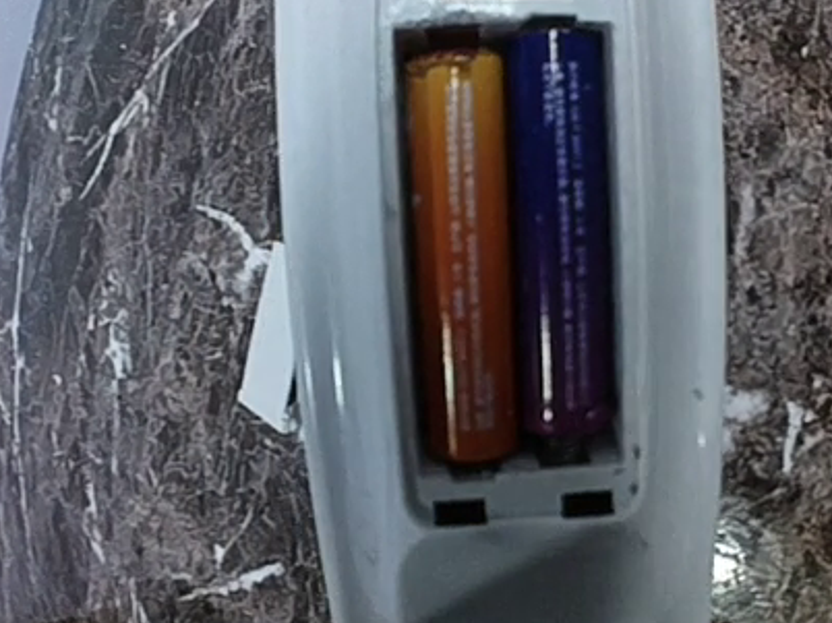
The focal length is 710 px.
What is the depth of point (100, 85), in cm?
32.6
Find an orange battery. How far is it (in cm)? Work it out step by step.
Position in the image: (456, 87)
Opposite edges: (454, 53), (470, 464)
Apparent size = √((470 - 454)² + (464 - 53)²) = 411 px
Actual size ≈ 4.2 cm
Distance = focal length · actual size / apparent size = 710 · 4.2 / 411 = 7.3 cm
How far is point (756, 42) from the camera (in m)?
0.153
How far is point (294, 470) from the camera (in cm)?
23.1
